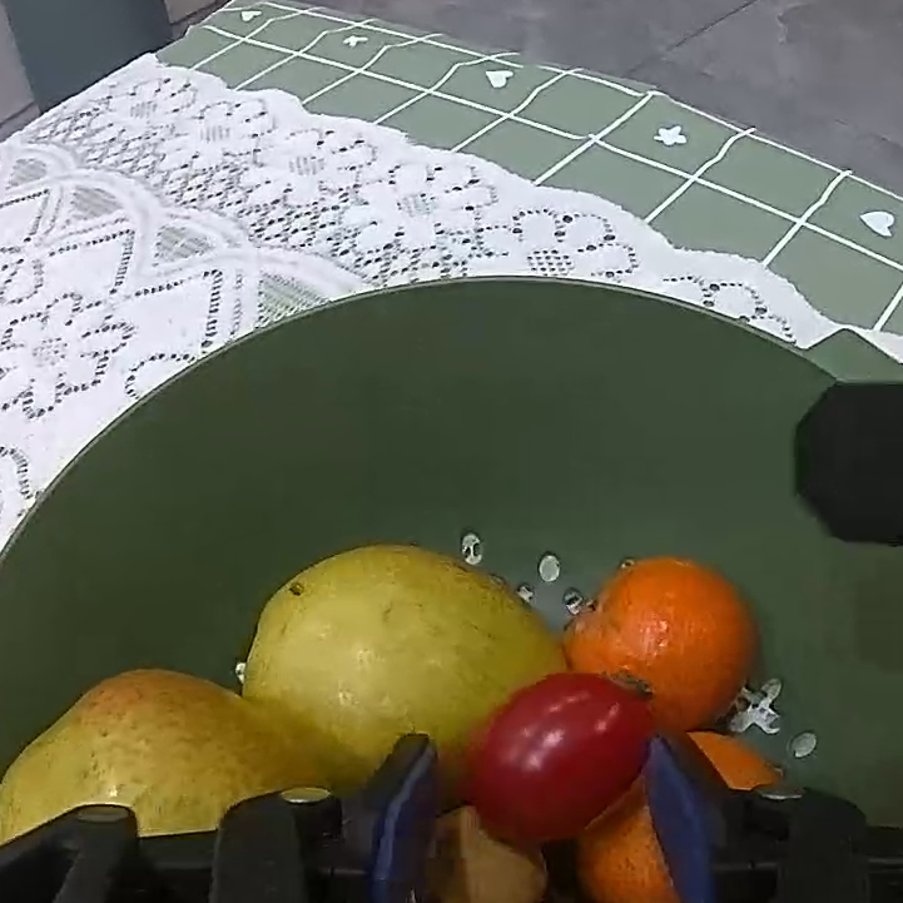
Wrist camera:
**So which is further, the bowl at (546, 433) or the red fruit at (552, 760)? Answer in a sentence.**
Between the bowl at (546, 433) and the red fruit at (552, 760), the greater distance from the camera belongs to the bowl.

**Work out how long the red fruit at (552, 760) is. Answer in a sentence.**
In the real world, the longest dimension of the red fruit at (552, 760) is about 34 millimetres.

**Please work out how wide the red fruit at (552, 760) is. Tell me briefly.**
The red fruit at (552, 760) has a width of 24 millimetres.

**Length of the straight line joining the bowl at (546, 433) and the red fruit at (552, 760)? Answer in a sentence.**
The distance from the bowl at (546, 433) to the red fruit at (552, 760) is 96 millimetres.

